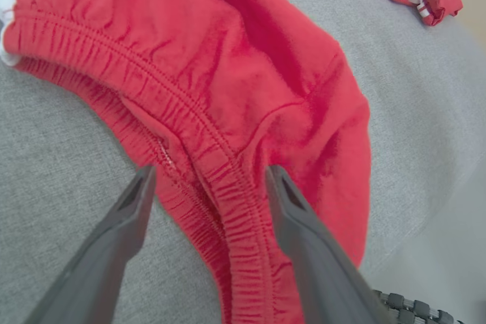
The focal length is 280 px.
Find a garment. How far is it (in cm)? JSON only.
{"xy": [161, 30], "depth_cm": 12.8}
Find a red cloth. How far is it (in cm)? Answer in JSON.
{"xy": [443, 4], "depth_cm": 33.1}
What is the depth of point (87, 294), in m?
0.060
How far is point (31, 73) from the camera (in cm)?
13.8
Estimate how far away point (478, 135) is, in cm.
27.0
